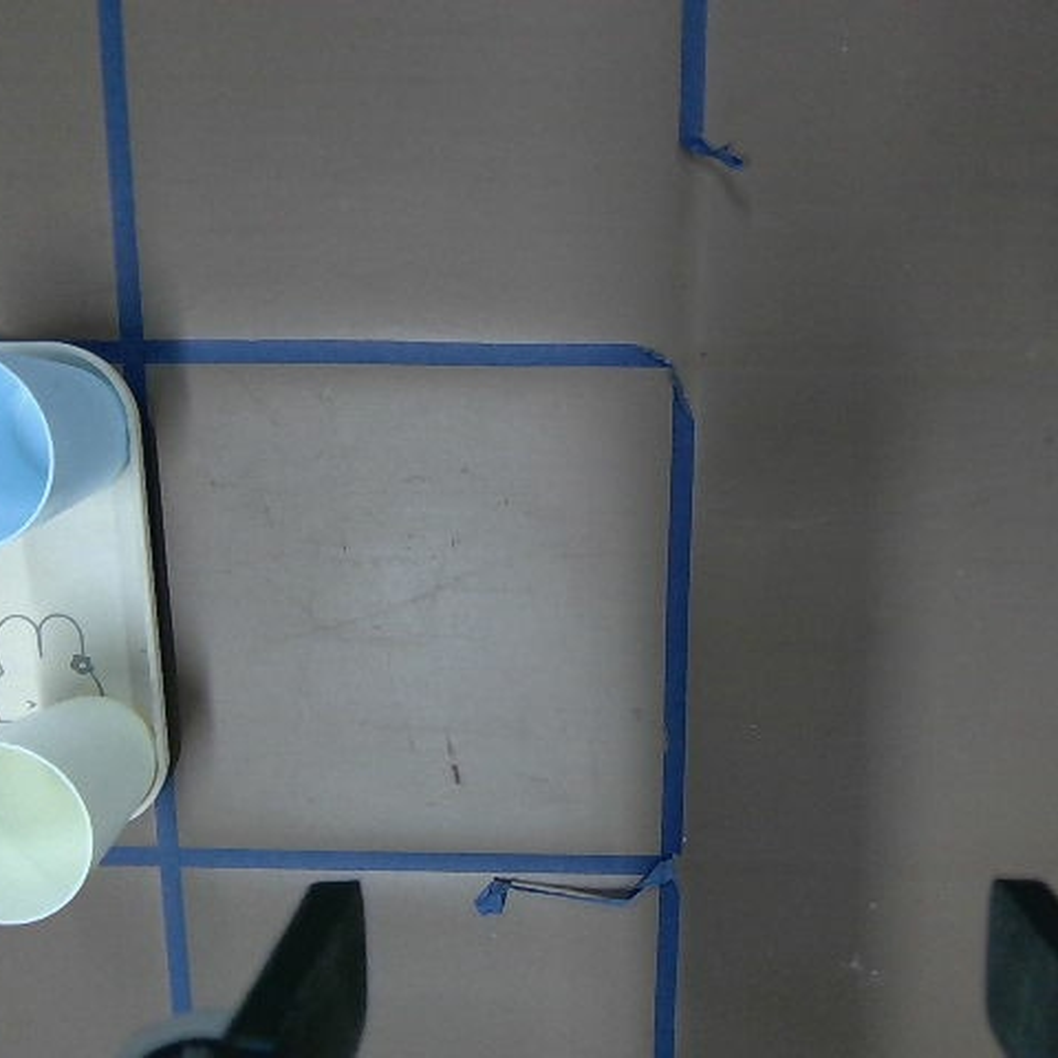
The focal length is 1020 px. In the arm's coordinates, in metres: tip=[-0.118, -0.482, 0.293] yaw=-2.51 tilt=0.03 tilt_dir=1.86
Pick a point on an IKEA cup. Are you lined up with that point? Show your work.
IKEA cup: at (12, 435)
Where the gripper would land: (646, 566)
Gap right in the picture ≈ -0.275 m
Gap up in the picture ≈ 0.066 m
Picture right, in the arm's axes = (cos(yaw), sin(yaw)) = (cos(-2.51), sin(-2.51)) = (-0.807, -0.590)
Picture up, in the arm's axes = (-sin(yaw), cos(yaw)) = (0.590, -0.807)
Move = gap right × picture right + gap up × picture up = -0.275 × (-0.807, -0.590) + 0.066 × (0.590, -0.807) = (0.261, 0.109) m
Goal = tip + move = (-0.118, -0.482) + (0.261, 0.109) = (0.143, -0.373) m
Distance to move = √(0.261² + 0.109²) = 0.283 m
Lined up (within 0.02 m)? 0.283 ≥ 0.02, so no
